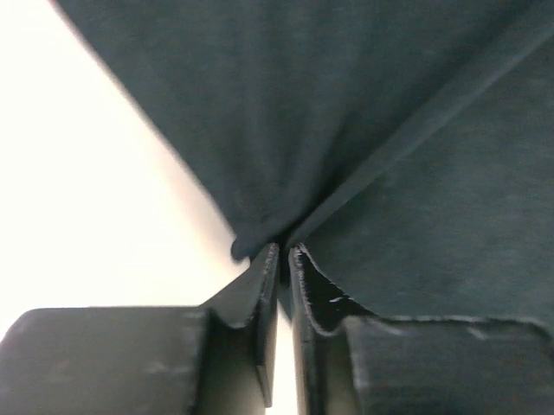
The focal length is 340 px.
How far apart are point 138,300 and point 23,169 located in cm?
12.7

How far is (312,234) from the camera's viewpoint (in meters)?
0.16

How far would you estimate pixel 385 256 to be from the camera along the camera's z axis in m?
0.15

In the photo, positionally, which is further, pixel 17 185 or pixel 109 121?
pixel 17 185

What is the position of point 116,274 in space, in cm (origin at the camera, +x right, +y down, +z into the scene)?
(-11.5, 4.6, 23.4)

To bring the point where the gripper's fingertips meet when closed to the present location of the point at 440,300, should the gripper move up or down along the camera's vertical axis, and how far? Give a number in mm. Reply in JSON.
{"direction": "down", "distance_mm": 22}

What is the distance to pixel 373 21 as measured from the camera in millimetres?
124

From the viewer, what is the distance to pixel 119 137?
187 mm

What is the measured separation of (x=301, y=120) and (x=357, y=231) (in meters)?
0.05

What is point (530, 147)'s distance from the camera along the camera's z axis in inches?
4.90

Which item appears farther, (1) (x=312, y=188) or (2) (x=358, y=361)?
(1) (x=312, y=188)

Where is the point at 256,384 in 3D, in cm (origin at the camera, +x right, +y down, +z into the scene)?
(-0.6, 4.2, 7.9)

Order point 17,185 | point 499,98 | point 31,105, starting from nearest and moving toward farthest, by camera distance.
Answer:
point 499,98 → point 31,105 → point 17,185

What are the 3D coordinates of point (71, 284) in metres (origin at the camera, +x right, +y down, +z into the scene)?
(-0.167, 0.061, 0.267)

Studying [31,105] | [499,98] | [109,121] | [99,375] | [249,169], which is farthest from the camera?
[31,105]

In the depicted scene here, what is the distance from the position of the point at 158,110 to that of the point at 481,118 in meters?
0.14

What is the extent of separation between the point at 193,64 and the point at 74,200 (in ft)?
0.45

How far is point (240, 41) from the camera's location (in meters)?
0.14

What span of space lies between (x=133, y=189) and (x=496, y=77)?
0.18m

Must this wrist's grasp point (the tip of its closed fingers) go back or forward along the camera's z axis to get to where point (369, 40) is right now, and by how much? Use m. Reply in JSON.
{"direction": "back", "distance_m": 0.022}

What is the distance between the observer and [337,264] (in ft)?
0.51

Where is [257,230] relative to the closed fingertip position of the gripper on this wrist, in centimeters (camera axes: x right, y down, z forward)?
(-1.2, -0.9, 0.4)

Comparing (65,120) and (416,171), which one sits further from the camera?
(65,120)

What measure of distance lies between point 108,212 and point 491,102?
213 millimetres

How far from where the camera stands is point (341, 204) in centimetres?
14.5

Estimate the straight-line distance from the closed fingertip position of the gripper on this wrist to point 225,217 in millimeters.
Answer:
32

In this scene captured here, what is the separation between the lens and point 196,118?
0.16 meters
